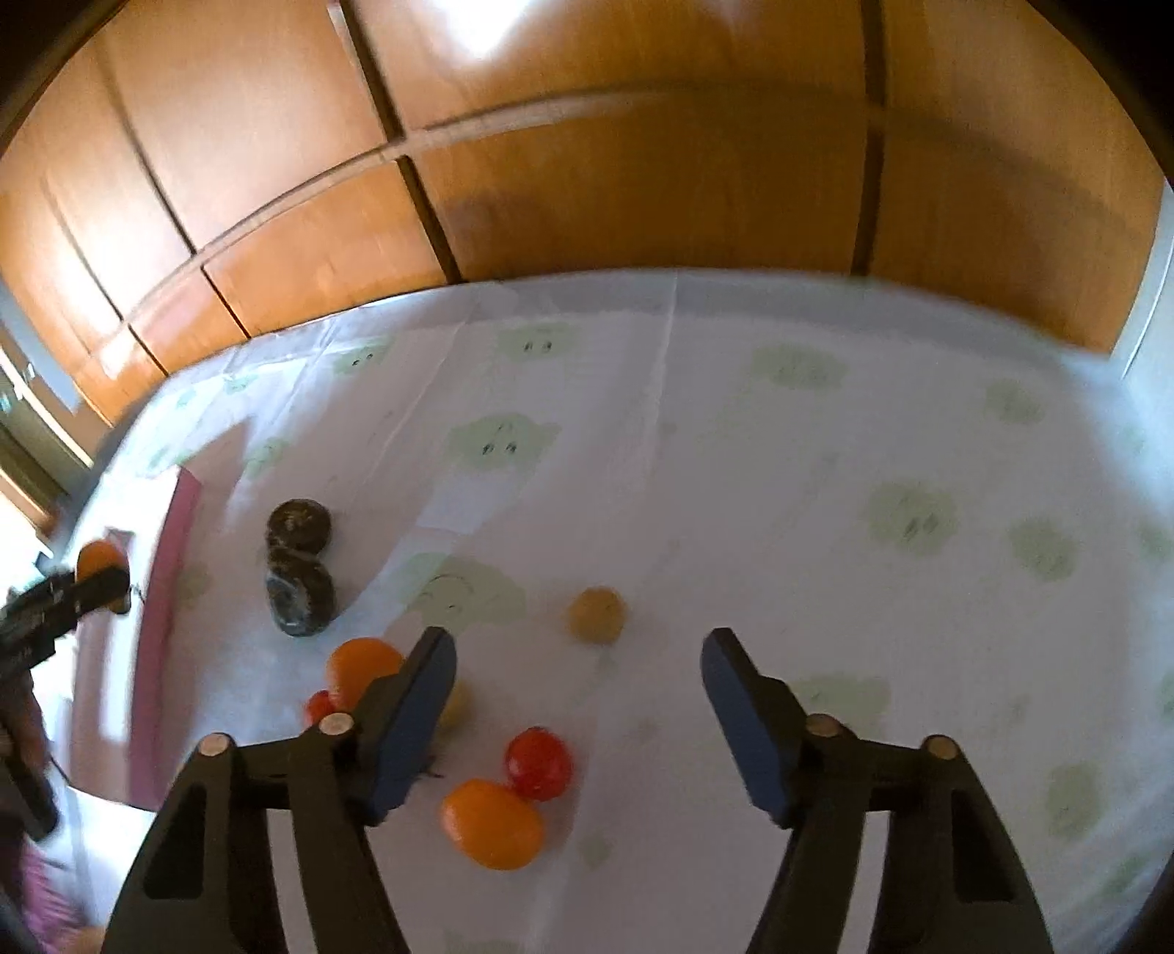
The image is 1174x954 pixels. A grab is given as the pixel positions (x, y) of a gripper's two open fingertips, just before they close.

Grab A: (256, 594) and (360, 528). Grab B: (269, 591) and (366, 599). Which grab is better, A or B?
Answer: B

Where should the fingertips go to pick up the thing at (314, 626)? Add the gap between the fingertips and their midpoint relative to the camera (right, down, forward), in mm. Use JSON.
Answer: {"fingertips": [[285, 655], [338, 553]], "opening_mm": 67, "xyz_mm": [-147, 50, 213]}

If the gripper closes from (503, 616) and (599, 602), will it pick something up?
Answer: No

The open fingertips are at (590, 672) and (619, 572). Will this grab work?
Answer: Yes

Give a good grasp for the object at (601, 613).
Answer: [[547, 621], [649, 617]]

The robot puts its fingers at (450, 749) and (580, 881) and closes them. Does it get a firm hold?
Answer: Yes

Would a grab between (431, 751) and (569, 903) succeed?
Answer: Yes

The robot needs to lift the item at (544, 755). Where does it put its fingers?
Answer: [[475, 749], [580, 851]]

